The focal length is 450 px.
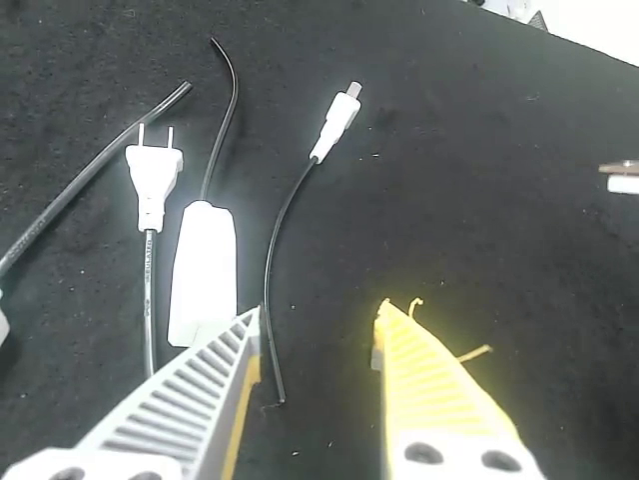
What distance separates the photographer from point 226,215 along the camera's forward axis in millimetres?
183

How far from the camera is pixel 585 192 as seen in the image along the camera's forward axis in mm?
300

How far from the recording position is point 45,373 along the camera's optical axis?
0.526 feet

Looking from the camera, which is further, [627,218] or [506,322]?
[627,218]

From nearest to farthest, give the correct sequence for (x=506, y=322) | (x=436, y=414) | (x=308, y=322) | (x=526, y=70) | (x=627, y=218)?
1. (x=436, y=414)
2. (x=308, y=322)
3. (x=506, y=322)
4. (x=627, y=218)
5. (x=526, y=70)

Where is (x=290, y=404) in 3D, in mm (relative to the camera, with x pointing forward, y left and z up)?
(178, 7, -67)

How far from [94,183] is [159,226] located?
3.7 centimetres

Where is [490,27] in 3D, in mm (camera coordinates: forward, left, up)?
(373, -149, 169)

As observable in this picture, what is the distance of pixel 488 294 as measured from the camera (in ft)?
0.77

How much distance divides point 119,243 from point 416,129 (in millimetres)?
187

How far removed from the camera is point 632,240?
0.29 m

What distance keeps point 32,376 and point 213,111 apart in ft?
0.49

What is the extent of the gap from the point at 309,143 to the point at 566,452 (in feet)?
0.63

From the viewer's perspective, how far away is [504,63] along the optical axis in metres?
0.35

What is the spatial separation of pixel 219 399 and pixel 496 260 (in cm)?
19.7

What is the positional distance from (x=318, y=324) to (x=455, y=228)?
4.01 inches

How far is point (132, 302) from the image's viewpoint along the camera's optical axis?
0.18 meters

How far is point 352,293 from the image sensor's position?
0.21m

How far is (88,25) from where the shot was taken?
0.24 metres

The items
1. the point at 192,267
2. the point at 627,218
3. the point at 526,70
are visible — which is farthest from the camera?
the point at 526,70

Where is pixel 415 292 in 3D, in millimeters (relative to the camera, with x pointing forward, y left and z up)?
(221, -52, -28)

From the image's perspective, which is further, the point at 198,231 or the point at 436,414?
the point at 198,231

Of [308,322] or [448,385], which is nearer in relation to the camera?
[448,385]
